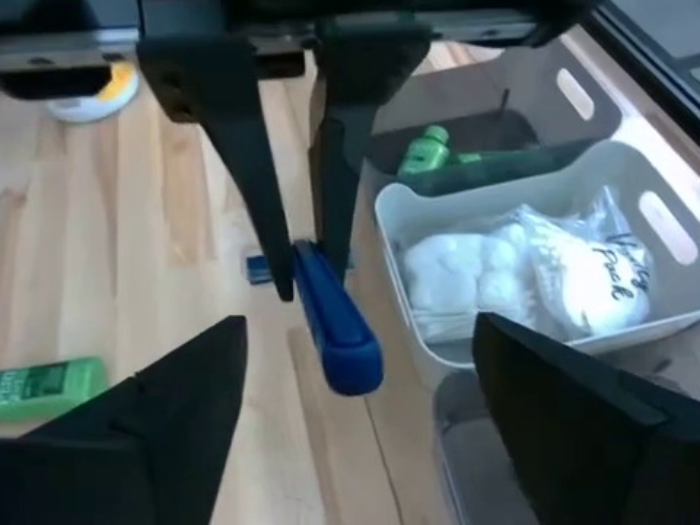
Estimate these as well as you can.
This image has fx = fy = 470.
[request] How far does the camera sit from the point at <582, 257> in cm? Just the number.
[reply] 29.3
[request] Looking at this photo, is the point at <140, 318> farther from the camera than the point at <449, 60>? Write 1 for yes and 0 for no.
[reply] 0
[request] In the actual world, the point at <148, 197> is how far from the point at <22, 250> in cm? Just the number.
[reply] 12.0
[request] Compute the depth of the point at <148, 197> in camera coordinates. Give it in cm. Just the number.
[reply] 44.3
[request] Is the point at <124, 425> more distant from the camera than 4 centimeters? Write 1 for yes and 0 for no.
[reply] 1
